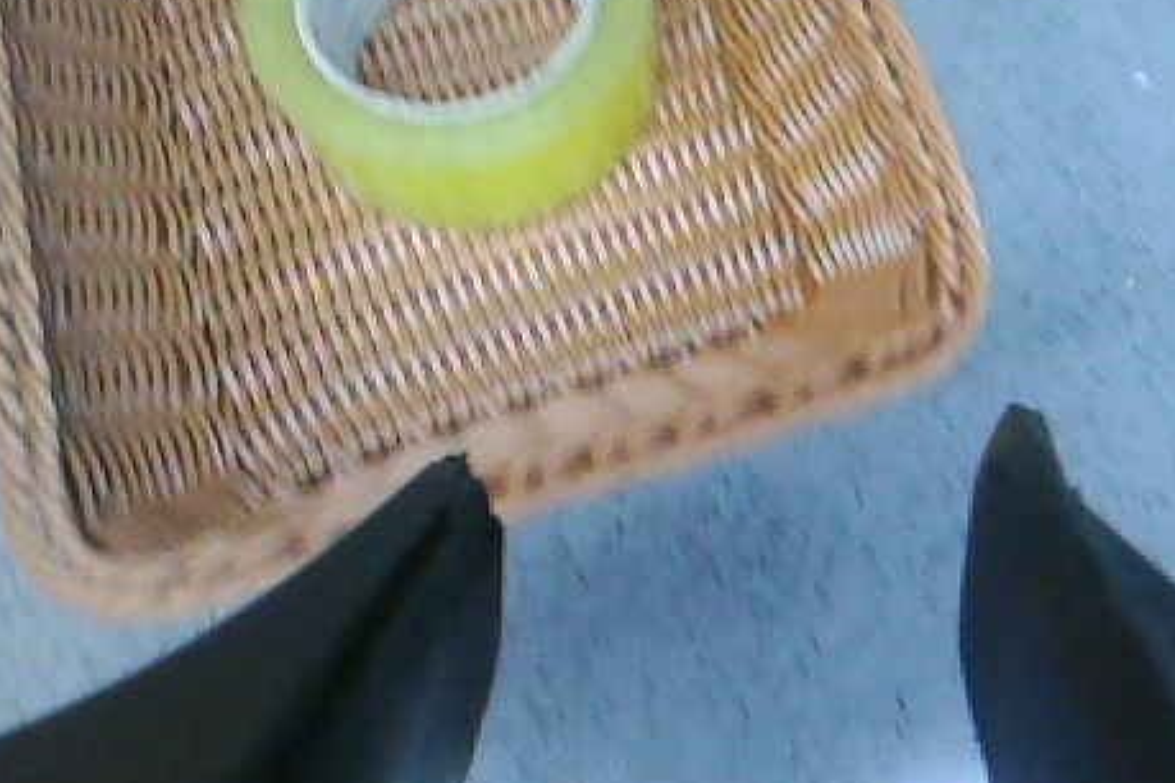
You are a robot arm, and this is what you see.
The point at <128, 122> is 0.025 m above the table.
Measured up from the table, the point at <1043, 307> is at 0.000 m.
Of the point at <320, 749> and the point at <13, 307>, the point at <13, 307> is lower.
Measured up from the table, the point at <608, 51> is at 0.062 m.
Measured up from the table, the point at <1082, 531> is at 0.261 m.
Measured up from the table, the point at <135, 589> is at 0.068 m.
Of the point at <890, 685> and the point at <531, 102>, the point at <890, 685> is lower.
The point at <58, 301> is 0.055 m above the table.
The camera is 0.361 m above the table.
